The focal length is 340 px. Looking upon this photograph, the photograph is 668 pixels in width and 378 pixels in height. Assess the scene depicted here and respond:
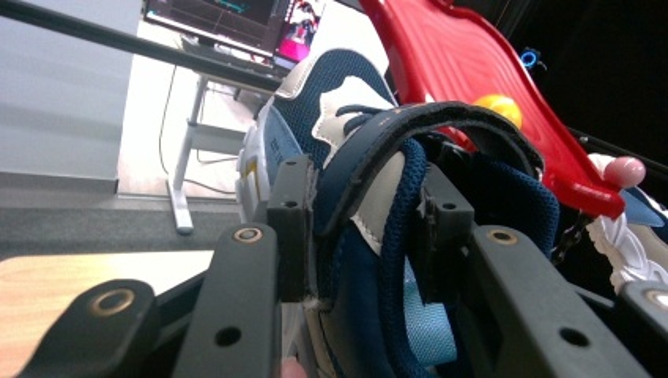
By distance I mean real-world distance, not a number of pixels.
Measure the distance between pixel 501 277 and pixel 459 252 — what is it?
0.061 ft

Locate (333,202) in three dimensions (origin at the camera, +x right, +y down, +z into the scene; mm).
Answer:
(0, 3, 87)

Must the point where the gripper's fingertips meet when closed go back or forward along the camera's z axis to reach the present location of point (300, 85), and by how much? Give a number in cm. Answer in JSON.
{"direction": "forward", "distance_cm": 4.5}

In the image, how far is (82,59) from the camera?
49.33 inches

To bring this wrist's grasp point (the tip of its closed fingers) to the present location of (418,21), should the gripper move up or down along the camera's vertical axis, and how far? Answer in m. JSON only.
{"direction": "up", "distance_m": 0.171}

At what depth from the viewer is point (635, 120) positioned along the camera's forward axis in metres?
1.152

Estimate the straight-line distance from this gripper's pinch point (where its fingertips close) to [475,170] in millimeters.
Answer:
39

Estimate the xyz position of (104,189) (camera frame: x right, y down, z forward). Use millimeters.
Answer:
(-1036, 4, 1536)

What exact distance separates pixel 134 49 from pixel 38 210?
2.908ft

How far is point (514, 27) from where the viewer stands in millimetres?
1338

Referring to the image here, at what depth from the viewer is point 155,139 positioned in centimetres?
187.7

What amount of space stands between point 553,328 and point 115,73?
1.638 metres

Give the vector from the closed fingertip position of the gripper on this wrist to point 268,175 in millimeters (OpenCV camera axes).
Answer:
(-37, -7, 29)

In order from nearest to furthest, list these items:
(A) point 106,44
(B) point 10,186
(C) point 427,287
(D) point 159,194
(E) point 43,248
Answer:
(C) point 427,287
(A) point 106,44
(E) point 43,248
(B) point 10,186
(D) point 159,194

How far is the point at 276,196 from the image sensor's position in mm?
88

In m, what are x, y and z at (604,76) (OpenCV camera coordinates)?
(0.991, -0.413, 1.243)

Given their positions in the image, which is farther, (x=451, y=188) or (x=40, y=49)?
(x=40, y=49)

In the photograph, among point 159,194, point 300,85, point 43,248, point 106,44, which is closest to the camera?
point 300,85

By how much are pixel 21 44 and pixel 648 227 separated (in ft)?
5.492

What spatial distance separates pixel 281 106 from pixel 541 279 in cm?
12.7

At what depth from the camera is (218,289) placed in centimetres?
6.0

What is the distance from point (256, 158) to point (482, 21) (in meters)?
0.437

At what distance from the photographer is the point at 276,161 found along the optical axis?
13.8 cm

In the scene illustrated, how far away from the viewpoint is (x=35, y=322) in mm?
339

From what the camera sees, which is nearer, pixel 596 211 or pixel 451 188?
pixel 451 188

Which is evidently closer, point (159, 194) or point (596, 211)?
point (596, 211)

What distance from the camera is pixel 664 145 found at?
109.1cm
